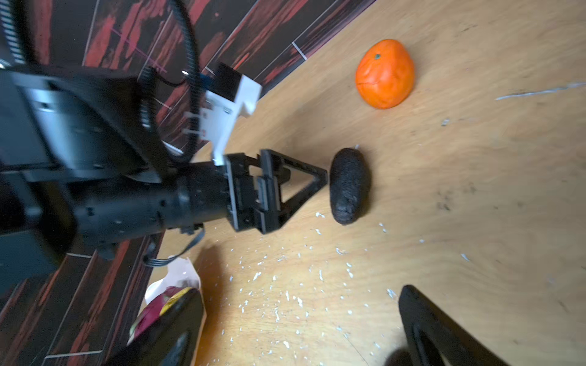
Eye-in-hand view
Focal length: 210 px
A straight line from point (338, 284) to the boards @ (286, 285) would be 3.4 inches long.
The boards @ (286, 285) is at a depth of 11.7 inches.
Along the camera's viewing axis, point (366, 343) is 8.2 inches out.
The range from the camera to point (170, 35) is 19.5 inches.
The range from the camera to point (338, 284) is 9.8 inches.
